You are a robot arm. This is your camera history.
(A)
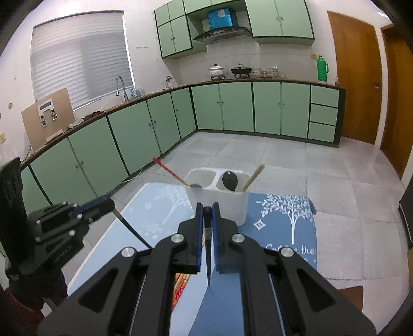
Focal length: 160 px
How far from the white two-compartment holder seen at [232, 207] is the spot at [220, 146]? About 5.5 feet, straight-line.
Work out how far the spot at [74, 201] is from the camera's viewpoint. The camera is 3.4 feet from the spot at [74, 201].
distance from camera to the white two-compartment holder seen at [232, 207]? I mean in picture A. The camera is 1.1 feet from the white two-compartment holder seen at [232, 207].
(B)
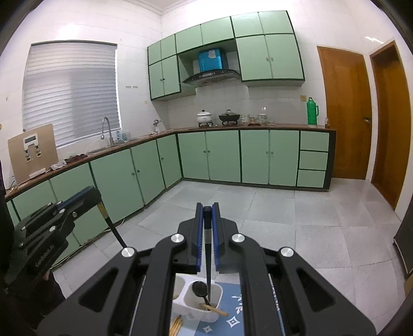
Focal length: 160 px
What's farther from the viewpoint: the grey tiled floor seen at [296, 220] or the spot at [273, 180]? The more distant is the spot at [273, 180].
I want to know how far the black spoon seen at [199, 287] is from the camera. Around 0.9 feet.
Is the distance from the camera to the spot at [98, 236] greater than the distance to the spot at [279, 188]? no
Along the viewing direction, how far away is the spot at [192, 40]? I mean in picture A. Roughly 5.9 feet from the viewpoint.
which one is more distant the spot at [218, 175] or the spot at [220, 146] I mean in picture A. The farther one is the spot at [220, 146].
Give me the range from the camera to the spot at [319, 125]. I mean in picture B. Looks like 5.5 feet.
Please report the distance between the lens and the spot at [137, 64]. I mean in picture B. The depth is 6.7 feet.
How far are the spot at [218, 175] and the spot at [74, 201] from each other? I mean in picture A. Around 4.7 feet.
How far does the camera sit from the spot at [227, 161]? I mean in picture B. Roughly 6.8 feet from the viewpoint.
